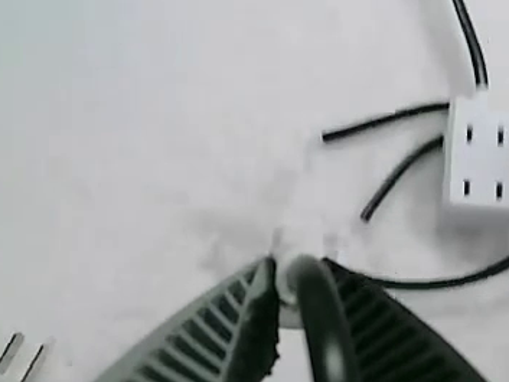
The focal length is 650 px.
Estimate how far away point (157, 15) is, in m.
0.330
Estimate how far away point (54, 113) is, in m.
0.310
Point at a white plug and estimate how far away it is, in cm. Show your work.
Location: (485, 133)
Opposite edges: (480, 225), (484, 93)
Size in the image = √((484 - 480)² + (225 - 93)²) = 132 px
Physical size ≈ 5.2 cm
Depth = focal length · physical size / size in the image = 650 · 5.2 / 132 = 25.6 cm
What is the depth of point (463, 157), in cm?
24.6
